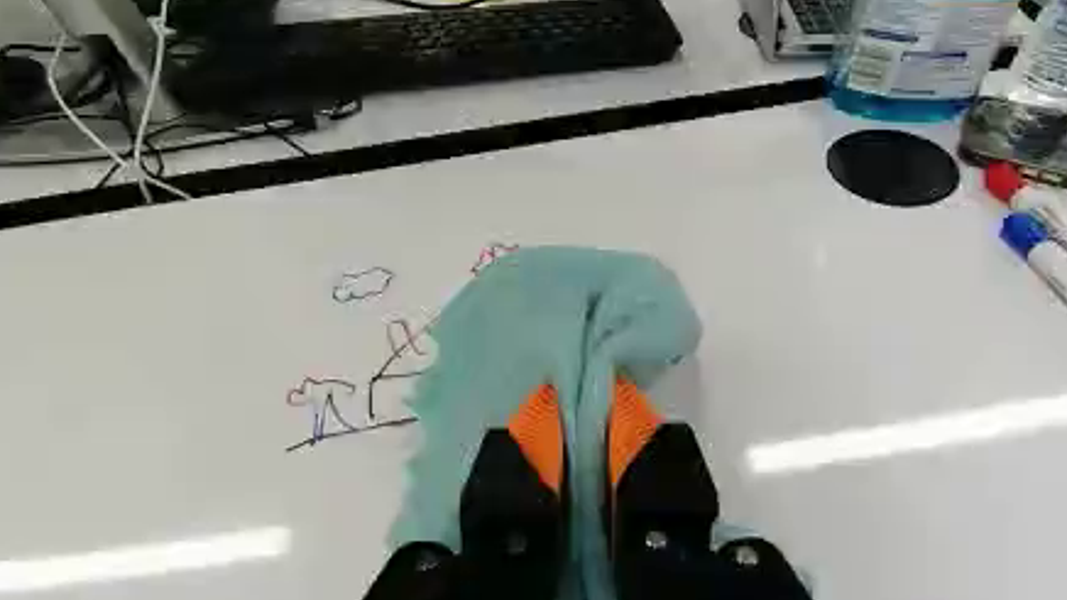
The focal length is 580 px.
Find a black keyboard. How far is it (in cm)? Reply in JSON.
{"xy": [282, 72], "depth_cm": 50.1}
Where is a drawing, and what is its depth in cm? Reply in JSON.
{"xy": [358, 285], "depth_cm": 38.9}
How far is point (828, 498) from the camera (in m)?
0.279
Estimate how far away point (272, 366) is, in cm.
35.1
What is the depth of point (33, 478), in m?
0.313
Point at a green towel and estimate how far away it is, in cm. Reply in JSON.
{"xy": [566, 317], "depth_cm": 20.4}
